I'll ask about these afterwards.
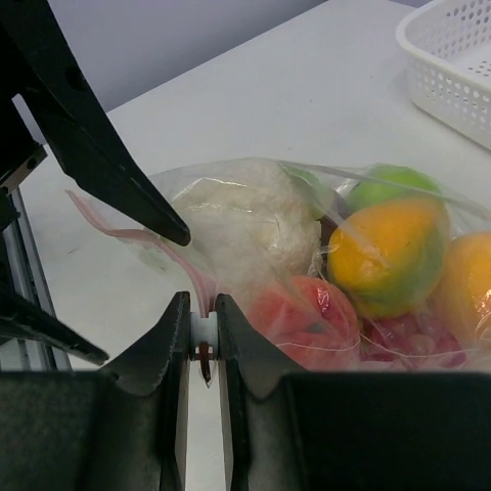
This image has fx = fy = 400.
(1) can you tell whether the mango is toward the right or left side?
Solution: right
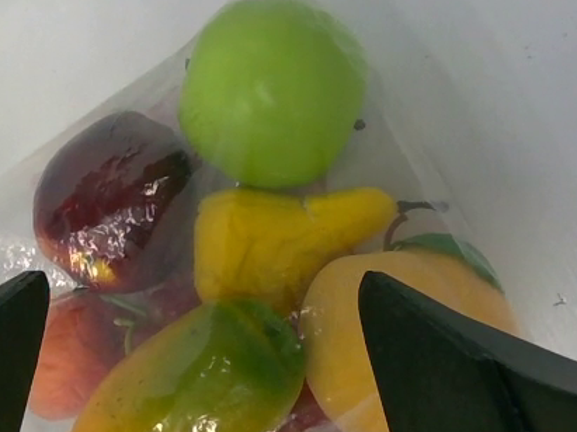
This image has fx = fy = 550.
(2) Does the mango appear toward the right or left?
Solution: left
